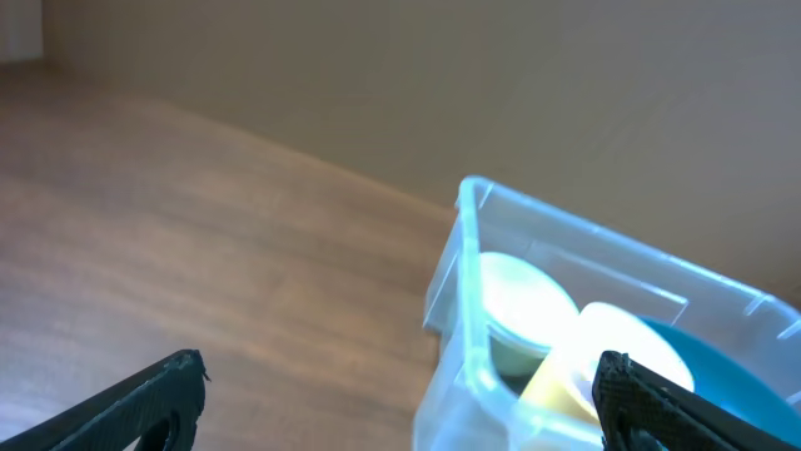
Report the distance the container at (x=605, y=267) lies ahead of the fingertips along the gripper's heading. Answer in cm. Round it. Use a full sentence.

Ignoring sideways offset, the container at (x=605, y=267) is ahead of the fingertips along the tool axis by 29 centimeters.

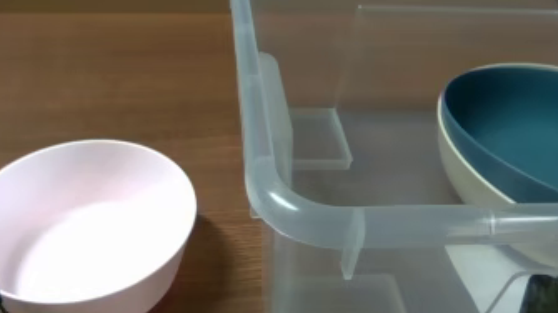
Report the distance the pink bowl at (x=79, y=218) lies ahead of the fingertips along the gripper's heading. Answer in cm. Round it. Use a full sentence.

Ignoring sideways offset, the pink bowl at (x=79, y=218) is ahead of the fingertips along the tool axis by 20 centimeters.

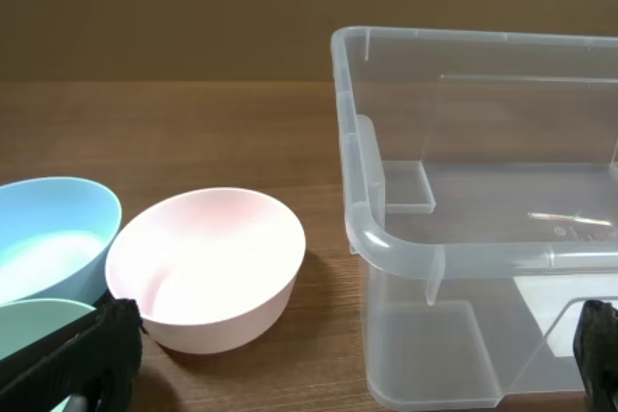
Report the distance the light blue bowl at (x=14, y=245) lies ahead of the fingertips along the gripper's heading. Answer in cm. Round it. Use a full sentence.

Ignoring sideways offset, the light blue bowl at (x=14, y=245) is ahead of the fingertips along the tool axis by 20 centimeters.

